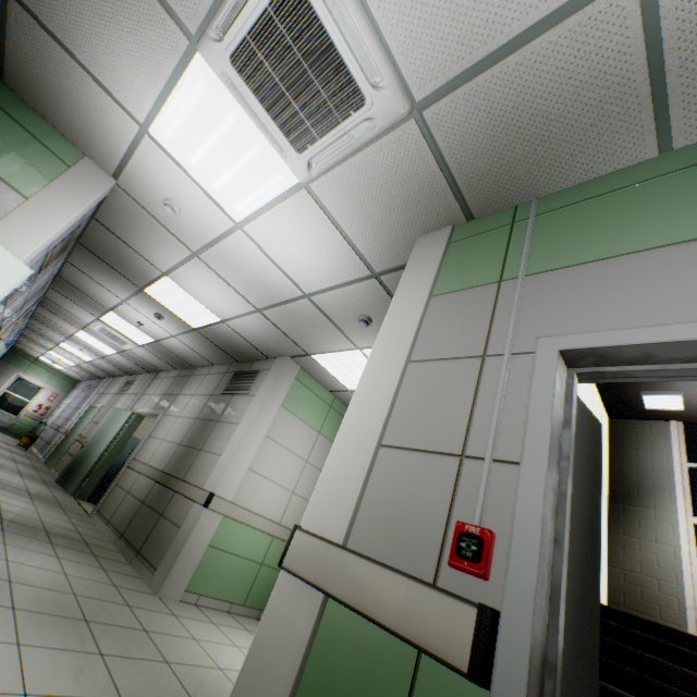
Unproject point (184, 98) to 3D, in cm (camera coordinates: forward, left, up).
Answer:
(246, 116, 177)

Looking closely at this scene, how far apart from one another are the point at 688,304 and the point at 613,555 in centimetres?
632

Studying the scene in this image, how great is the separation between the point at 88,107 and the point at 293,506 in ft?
17.0

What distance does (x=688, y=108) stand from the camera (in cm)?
157

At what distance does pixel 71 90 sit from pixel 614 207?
12.9 ft

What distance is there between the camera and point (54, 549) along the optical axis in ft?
12.8

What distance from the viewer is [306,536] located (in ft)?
5.17

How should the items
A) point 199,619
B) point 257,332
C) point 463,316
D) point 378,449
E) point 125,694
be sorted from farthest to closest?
point 257,332, point 199,619, point 125,694, point 463,316, point 378,449

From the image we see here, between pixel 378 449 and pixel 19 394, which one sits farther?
pixel 19 394

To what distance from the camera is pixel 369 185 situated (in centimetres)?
248

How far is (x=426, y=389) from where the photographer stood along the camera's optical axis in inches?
68.7

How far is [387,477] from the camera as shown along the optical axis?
1.57 meters

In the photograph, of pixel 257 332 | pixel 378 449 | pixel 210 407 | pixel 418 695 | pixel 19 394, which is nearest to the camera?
pixel 418 695

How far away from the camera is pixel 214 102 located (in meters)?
2.41

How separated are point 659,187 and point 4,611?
14.9ft

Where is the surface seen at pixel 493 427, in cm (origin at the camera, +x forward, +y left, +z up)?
(138, -58, -31)

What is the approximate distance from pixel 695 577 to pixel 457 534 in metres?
6.57

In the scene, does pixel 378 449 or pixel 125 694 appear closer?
pixel 378 449

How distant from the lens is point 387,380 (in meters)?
1.92

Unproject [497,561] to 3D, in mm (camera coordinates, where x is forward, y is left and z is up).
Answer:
(1123, -479, -686)

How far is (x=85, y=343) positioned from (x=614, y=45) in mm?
12195

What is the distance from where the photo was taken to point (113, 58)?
2410 millimetres

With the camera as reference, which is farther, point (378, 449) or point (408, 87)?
point (408, 87)
